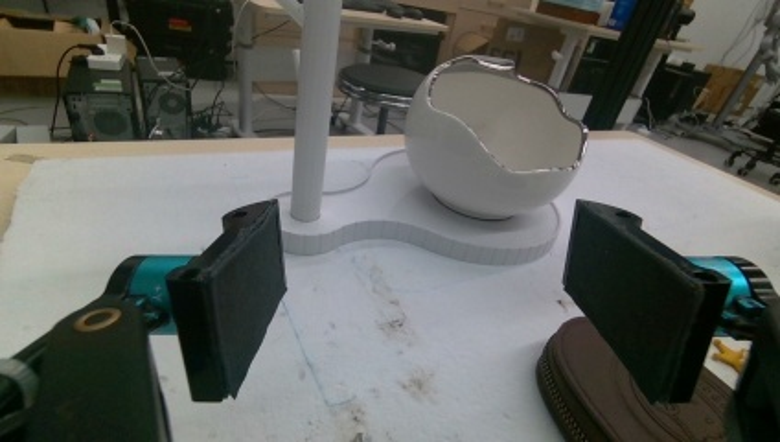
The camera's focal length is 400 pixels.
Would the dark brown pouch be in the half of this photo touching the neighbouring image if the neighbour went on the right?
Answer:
yes
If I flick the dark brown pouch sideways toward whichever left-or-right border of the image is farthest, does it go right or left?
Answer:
left
